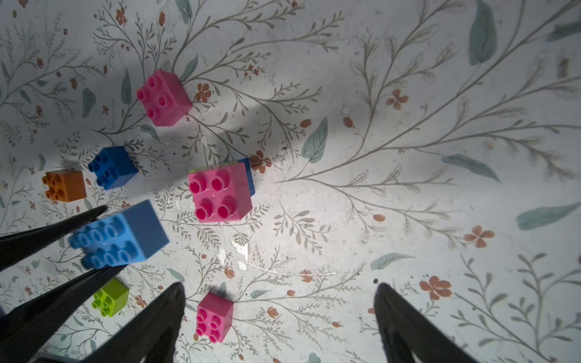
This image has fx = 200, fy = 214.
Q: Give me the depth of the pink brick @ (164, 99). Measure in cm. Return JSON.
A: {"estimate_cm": 16.9}
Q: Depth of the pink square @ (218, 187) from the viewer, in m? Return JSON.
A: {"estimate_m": 0.123}
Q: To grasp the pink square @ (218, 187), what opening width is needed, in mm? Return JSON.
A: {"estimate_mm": 36}
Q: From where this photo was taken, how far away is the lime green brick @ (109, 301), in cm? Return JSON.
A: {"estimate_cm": 25.4}
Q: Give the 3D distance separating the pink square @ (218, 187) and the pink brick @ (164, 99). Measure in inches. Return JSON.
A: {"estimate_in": 3.9}
